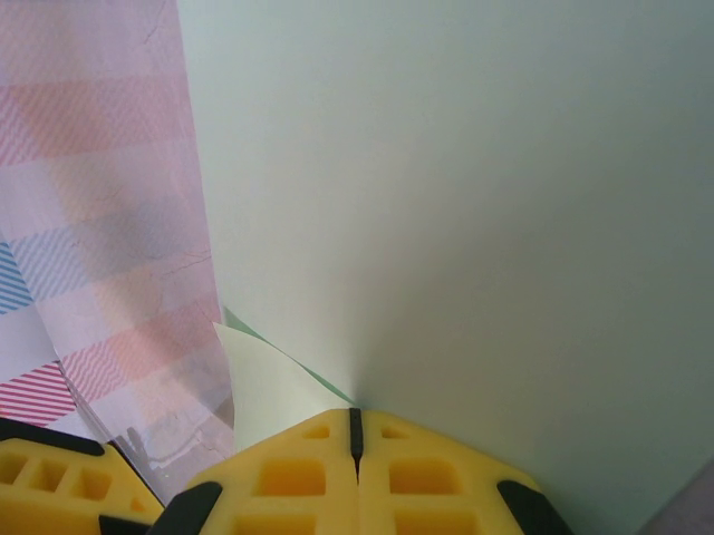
**Find the depth of the folded paper at <480, 223>. Answer in inches.**
2.3 in

**Can you estimate how far the folded paper at <480, 223> is from the spot at <597, 389>? Answer in inches.**
1.0 in

**From the camera, how far is the spot at <553, 417>? Answer in inches.**
2.4 in

**does the spot at <597, 389> sit closer to the lens than the spot at <260, 142> does**
Yes

**Any idea how far the spot at <628, 105> is from the spot at <579, 184>? Answer in inches.**
0.3 in

**How far does the spot at <579, 184> lie from the point of view of this shot? Answer in inches.**
1.9 in

